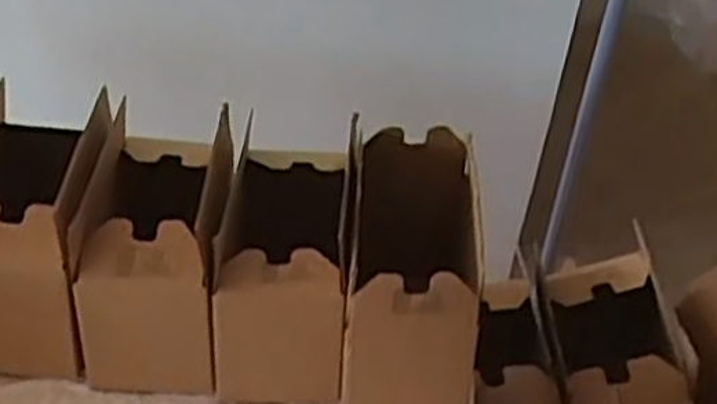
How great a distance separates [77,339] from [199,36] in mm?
320

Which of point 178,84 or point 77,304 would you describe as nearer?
point 77,304

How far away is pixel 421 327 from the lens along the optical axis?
0.763m

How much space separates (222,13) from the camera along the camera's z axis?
91.3 cm

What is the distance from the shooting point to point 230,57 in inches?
39.25

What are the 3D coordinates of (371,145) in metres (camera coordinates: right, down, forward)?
(0.012, -0.050, 0.888)

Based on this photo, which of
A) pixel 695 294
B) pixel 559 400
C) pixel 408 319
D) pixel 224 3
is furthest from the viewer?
pixel 695 294

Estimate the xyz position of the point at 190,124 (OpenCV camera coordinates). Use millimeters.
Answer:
(-193, -89, 1139)

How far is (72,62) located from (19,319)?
0.408 m

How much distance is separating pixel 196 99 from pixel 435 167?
0.308 meters

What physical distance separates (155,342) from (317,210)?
19.9cm

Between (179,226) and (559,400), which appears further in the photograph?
(559,400)

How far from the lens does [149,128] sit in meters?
1.169

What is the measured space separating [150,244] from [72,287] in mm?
73

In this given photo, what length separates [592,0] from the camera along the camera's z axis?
101.9 centimetres

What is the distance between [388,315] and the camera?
2.475ft

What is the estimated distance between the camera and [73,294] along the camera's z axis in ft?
2.609

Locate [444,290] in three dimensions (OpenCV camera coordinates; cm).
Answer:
(6.4, 6.5, 73.8)

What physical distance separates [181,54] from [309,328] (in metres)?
0.352

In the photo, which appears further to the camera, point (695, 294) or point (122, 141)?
point (695, 294)

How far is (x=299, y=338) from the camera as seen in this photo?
0.816 metres

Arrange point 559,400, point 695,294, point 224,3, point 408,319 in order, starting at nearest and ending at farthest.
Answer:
1. point 408,319
2. point 224,3
3. point 559,400
4. point 695,294

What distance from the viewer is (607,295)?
1.128 metres
